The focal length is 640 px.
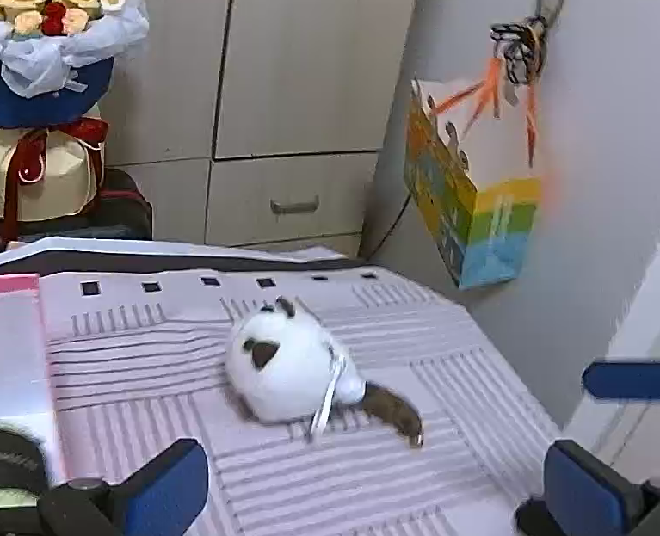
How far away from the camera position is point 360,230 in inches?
52.75

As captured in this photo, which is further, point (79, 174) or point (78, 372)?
point (79, 174)

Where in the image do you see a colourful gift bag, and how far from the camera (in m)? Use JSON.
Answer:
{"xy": [471, 206], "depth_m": 0.794}

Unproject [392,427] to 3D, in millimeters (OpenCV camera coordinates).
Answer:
(43, 111, 440)

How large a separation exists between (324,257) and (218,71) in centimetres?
49.0

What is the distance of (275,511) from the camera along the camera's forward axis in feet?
1.20

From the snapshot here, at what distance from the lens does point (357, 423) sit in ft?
1.43

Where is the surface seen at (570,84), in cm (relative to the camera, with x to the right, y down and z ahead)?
(31.4, -24.7, 79.0)

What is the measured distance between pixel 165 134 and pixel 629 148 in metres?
0.71

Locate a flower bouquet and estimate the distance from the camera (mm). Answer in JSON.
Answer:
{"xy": [40, 69], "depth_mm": 620}

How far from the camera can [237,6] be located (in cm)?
96.2

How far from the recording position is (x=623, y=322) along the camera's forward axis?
729 mm

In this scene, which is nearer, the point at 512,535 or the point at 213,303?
the point at 512,535

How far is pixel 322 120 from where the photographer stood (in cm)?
115.4

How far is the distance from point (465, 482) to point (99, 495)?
35.5 centimetres

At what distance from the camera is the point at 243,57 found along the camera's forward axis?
39.92 inches

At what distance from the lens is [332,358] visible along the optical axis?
1.304ft

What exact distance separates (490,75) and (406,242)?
48.9 centimetres

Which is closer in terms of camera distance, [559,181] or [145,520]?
[145,520]
